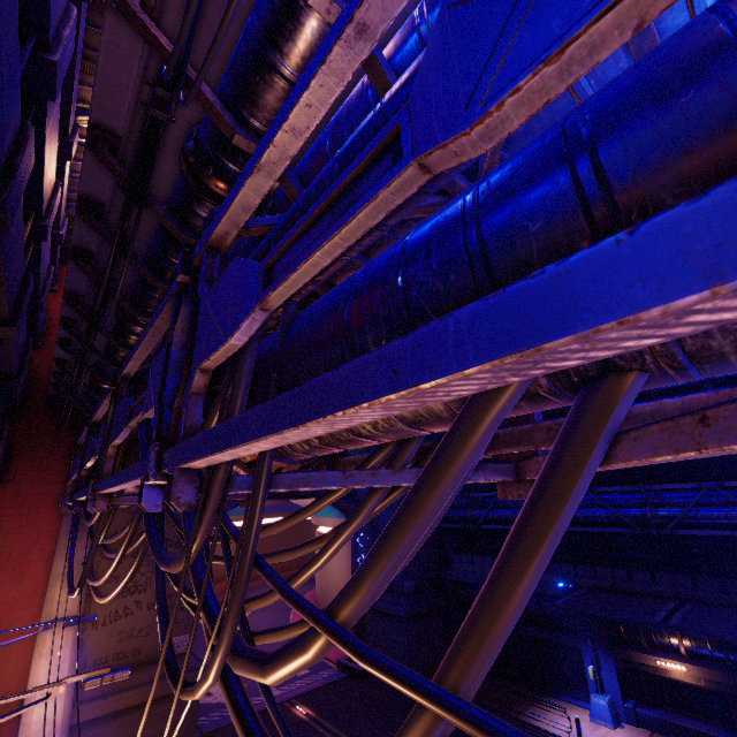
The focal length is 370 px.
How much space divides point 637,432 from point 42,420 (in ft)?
71.8

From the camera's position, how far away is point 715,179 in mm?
1086

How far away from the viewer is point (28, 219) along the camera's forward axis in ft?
31.4

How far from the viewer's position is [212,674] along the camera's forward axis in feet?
9.53

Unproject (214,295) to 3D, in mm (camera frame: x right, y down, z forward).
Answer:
(-1322, -629, 3170)

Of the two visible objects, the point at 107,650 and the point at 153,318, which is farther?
the point at 107,650

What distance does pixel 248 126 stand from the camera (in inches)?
154

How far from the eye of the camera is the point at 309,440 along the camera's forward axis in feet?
10.4

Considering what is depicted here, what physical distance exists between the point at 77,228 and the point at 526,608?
27.1 meters

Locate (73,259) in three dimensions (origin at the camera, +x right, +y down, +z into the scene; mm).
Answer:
(-5580, -2056, 6961)

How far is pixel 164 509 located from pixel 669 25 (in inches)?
275

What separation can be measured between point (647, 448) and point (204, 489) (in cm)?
283

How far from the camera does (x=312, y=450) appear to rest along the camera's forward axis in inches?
134

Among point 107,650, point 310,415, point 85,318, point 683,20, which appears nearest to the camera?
point 310,415

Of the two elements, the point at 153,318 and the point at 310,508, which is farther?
the point at 153,318

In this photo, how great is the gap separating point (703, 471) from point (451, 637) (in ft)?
67.7

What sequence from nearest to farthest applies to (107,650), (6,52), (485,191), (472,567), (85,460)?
(485,191), (6,52), (85,460), (107,650), (472,567)

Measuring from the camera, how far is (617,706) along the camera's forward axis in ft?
58.4

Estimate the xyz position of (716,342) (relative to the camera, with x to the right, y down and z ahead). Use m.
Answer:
(1.24, -0.09, 1.31)

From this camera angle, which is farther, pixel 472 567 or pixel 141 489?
pixel 472 567

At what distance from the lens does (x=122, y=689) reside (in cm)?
1404

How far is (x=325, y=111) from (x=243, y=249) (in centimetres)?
348

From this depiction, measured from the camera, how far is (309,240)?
222 cm
